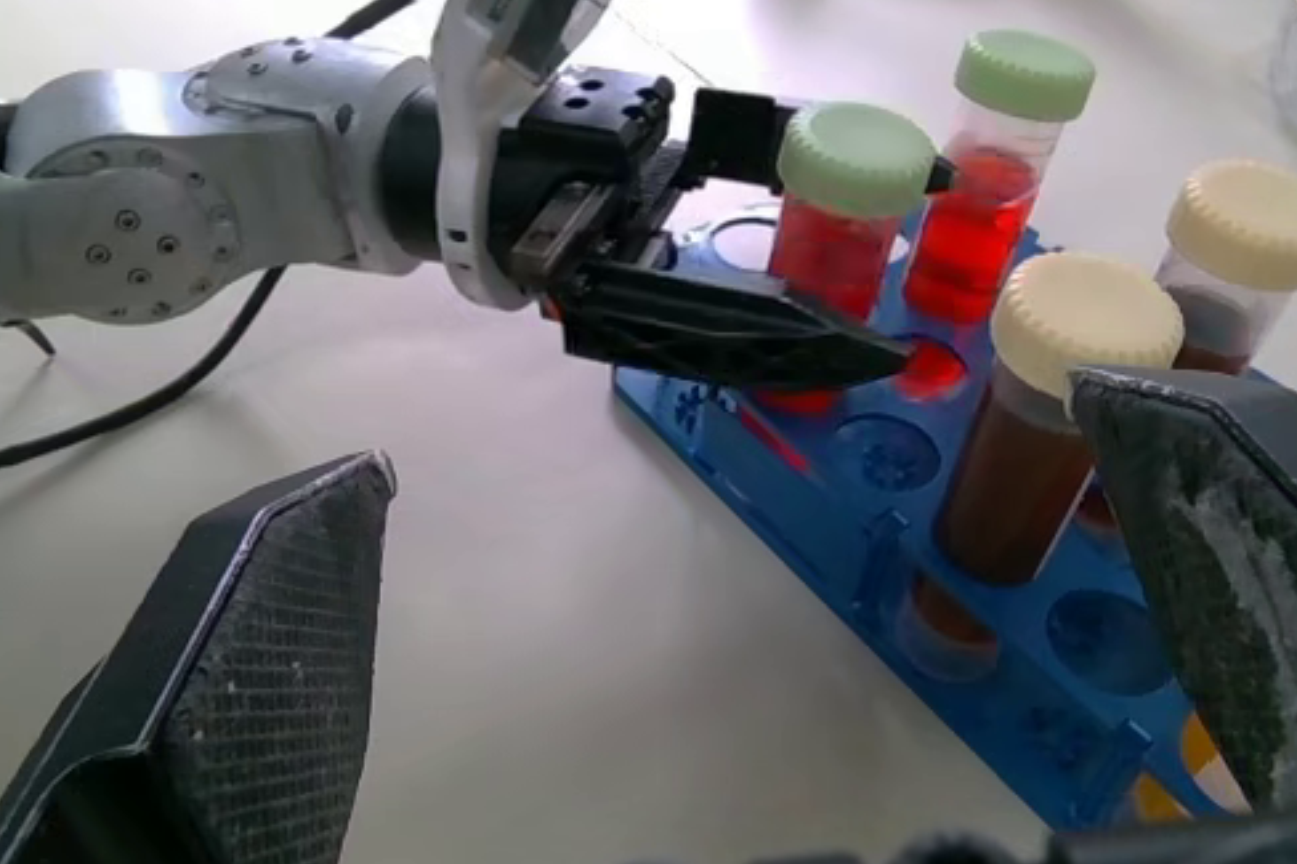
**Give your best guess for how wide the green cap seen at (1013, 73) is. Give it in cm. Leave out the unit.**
3

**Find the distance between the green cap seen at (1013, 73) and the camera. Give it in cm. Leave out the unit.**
24

